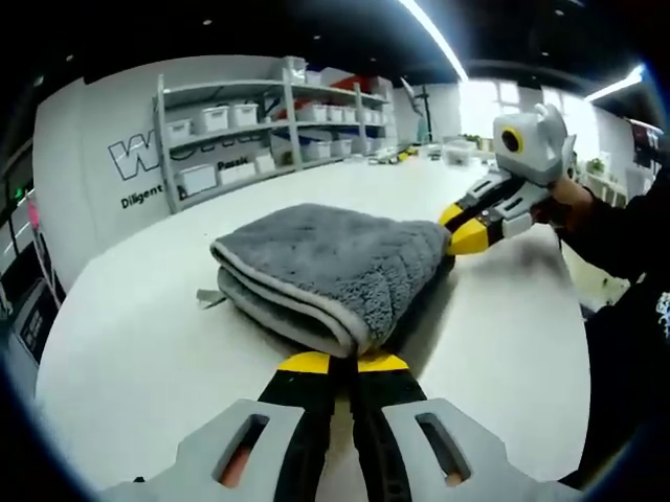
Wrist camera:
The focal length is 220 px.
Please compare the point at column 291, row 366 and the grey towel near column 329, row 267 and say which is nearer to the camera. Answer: The point at column 291, row 366 is in front.
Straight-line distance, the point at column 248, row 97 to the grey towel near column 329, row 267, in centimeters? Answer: The distance is about 327.0 cm.
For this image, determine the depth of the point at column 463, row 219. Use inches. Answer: Around 7.9 in.
